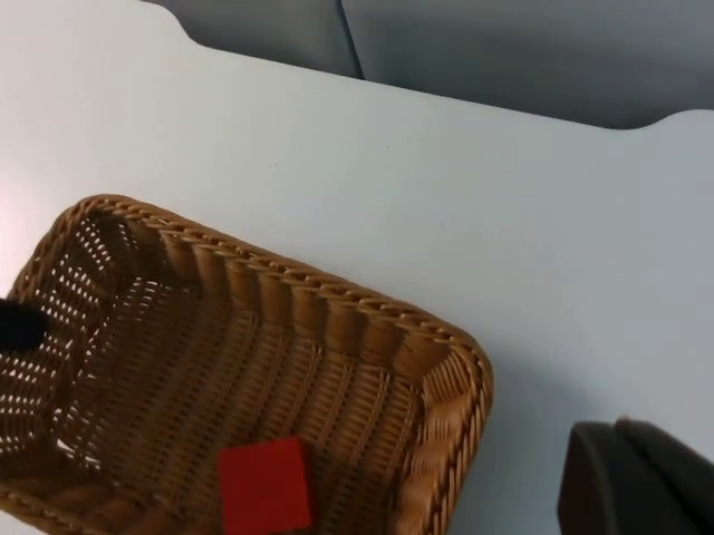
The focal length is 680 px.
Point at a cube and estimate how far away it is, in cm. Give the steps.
Pixel: (266, 488)
Opposite edges: (218, 493), (314, 481)
Apparent span = √((314 - 218)² + (493 - 481)²) = 97 px
Physical span ≈ 6.0 cm
Depth = focal length × physical span / apparent span = 680 × 6.0 / 97 = 42.1 cm
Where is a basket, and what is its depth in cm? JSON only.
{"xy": [334, 324], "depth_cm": 44.6}
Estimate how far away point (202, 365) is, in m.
0.50
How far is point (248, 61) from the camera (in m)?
0.57
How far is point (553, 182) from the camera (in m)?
0.49
